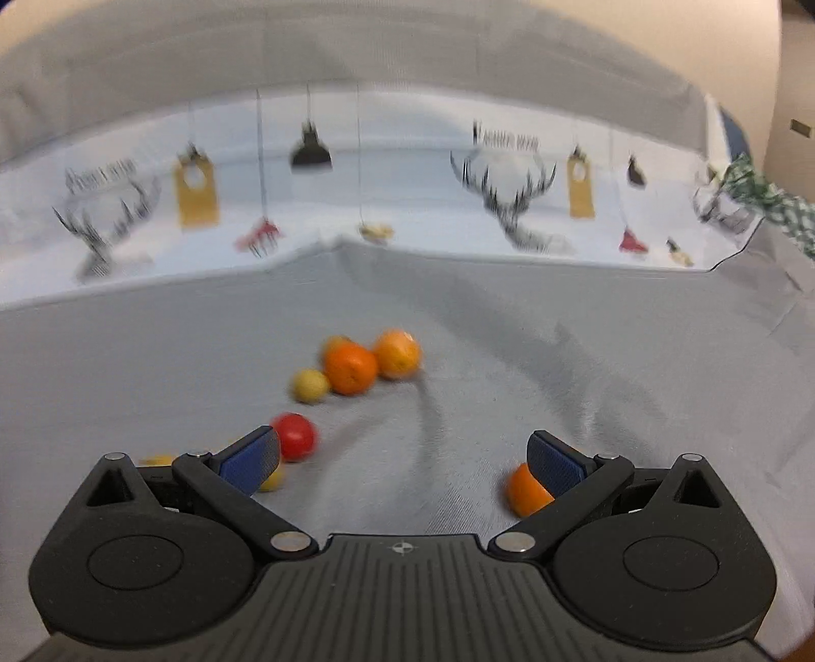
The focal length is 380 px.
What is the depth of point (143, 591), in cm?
3.6
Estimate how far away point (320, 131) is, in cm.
44.4
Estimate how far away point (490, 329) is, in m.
0.33
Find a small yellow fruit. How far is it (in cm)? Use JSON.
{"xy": [309, 385], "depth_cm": 25.4}
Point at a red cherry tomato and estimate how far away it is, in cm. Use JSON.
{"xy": [295, 431], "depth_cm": 21.6}
